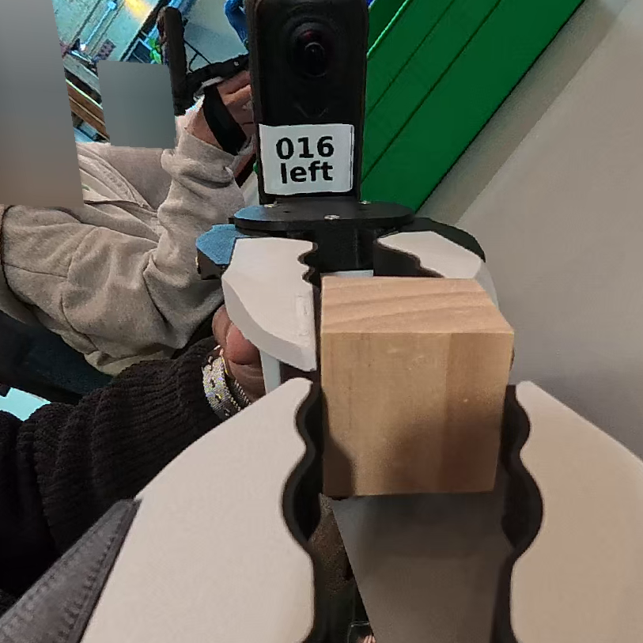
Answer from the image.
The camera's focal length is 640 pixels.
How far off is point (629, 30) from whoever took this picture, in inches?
Roughly 15.9 inches from the viewpoint.
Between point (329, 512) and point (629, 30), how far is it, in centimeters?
Best guess: 34.8 centimeters.
